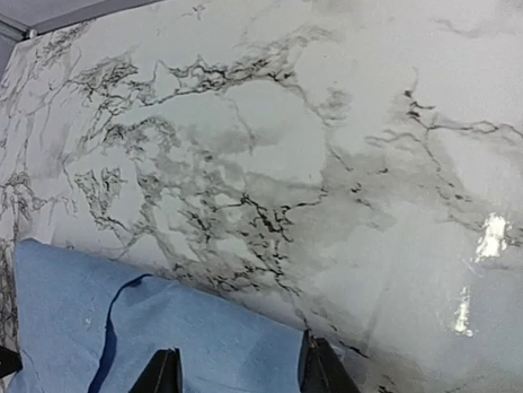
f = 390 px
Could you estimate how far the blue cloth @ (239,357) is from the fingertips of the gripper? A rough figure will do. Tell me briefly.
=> Looks like 6 centimetres.
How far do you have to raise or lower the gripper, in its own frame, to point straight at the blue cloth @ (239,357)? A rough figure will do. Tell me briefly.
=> Go 5 centimetres down.
